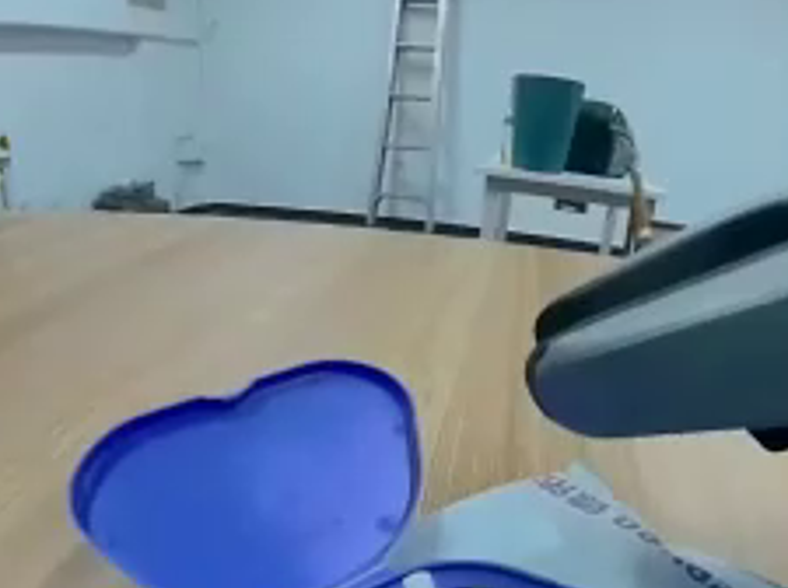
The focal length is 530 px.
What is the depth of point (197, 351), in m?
0.318
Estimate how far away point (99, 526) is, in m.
0.129
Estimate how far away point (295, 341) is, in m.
0.340
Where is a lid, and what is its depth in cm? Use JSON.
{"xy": [246, 502], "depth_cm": 15.0}
